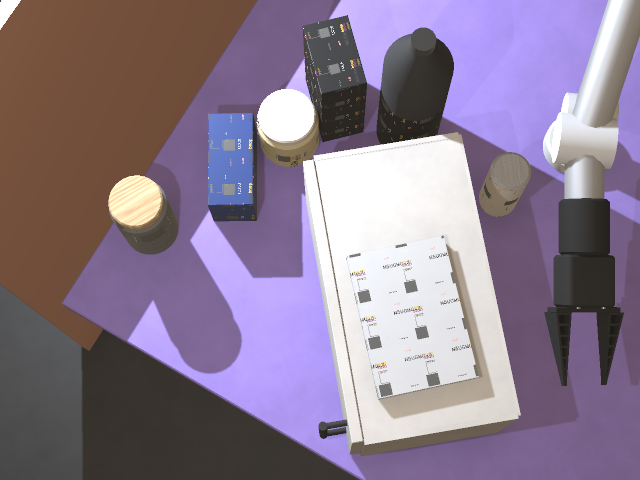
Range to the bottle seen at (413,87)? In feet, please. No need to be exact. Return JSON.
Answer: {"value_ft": 5}
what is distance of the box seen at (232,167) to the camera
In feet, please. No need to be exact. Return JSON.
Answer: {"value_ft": 5}
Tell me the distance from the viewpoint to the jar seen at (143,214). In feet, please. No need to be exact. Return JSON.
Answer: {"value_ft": 5}
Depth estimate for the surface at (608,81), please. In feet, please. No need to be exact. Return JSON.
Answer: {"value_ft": 4}
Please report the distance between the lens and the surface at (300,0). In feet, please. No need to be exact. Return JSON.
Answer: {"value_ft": 6}
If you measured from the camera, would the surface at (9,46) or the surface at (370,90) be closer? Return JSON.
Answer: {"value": "surface at (9,46)"}
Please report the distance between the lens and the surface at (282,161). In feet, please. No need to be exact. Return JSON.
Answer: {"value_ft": 5}
